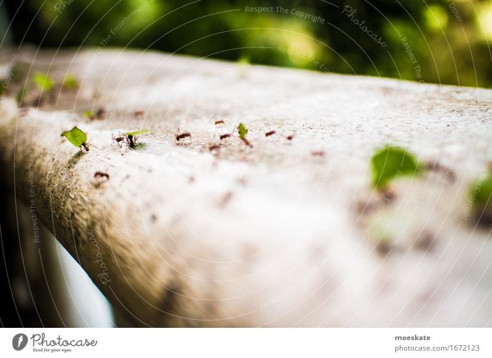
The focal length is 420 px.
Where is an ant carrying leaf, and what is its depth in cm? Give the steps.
Pixel: (77, 138)
Edges: (66, 130), (88, 147)
Size in the image = √((88 − 66)² + (147 − 130)²) = 28 px
Real size ≈ 1.4 cm
Distance = focal length × real size ÷ size in the image = 420 × 1.4 ÷ 28 = 21.0 cm
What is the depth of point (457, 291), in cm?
16.7
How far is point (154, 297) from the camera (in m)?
0.19
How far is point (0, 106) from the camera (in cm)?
30.7
